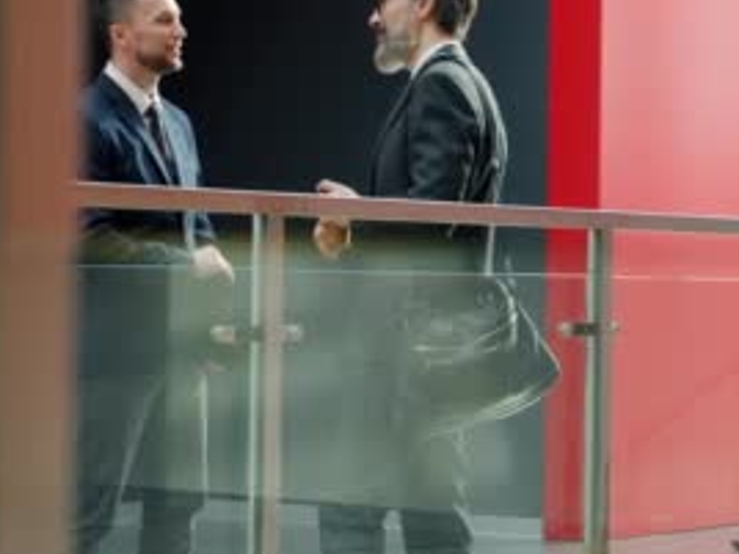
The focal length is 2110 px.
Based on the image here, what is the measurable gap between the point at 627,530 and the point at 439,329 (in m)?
0.73

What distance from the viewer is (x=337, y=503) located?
10.9 ft

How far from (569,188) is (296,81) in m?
1.13

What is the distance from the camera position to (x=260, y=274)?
10.3ft

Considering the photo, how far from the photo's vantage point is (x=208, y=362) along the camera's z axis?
306 centimetres

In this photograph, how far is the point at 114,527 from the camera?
9.61 ft

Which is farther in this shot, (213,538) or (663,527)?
(663,527)

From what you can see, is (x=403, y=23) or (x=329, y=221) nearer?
(x=329, y=221)

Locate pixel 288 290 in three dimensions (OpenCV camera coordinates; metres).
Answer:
(-0.12, 0.02, 3.18)

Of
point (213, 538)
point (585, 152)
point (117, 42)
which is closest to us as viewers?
point (213, 538)

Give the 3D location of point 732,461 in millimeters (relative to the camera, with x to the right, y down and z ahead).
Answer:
(740, 377, 4291)

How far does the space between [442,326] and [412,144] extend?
0.45 metres

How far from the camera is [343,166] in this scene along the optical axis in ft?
24.5

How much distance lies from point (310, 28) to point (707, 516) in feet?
12.3

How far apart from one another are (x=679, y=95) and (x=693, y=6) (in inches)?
13.3

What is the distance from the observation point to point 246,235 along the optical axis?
312 centimetres

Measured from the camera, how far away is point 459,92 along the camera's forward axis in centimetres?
374

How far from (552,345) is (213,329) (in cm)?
88

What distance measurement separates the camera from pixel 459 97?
12.3 ft

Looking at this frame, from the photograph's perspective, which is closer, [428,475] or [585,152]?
[428,475]

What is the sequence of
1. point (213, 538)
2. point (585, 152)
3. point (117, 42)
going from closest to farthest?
point (213, 538) < point (117, 42) < point (585, 152)

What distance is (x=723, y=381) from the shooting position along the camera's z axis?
14.0ft

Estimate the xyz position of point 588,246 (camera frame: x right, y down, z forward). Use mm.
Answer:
(396, -55, 3802)
